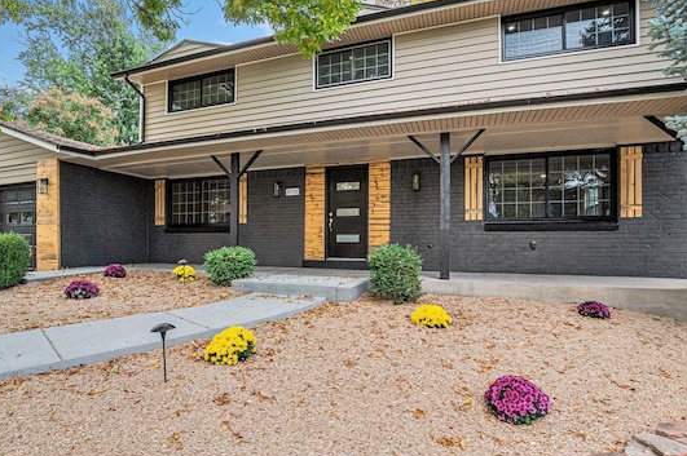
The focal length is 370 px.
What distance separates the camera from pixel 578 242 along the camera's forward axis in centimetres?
707

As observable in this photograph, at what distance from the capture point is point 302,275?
23.6 feet

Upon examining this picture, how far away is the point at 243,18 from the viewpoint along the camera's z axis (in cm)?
600

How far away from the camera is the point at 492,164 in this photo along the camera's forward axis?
7.54 metres

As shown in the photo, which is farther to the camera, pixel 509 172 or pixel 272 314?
pixel 509 172

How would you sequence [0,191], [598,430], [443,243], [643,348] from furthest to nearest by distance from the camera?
[0,191] > [443,243] > [643,348] > [598,430]

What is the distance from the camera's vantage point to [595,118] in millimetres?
5595

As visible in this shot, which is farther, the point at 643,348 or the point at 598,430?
the point at 643,348

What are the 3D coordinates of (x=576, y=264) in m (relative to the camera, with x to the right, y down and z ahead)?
(4.26, 0.67, 7.08)

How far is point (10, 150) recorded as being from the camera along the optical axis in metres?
8.54

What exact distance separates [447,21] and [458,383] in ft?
22.2

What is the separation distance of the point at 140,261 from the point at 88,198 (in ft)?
7.08

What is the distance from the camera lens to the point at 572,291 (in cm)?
576

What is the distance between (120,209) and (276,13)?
6.90m

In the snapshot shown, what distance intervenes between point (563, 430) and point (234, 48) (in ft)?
28.4

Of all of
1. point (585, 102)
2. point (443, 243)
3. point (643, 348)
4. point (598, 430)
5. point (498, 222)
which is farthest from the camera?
point (498, 222)

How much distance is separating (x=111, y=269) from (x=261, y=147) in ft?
13.1

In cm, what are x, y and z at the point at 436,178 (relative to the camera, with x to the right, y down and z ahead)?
(189, -101, 772)

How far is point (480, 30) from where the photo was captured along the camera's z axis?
7143 mm

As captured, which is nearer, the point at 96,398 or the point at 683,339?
the point at 96,398

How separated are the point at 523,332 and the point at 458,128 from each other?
3.22m

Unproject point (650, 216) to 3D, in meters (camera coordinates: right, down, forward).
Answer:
(5.25, -0.20, 6.73)

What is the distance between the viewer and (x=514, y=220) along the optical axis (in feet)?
24.3
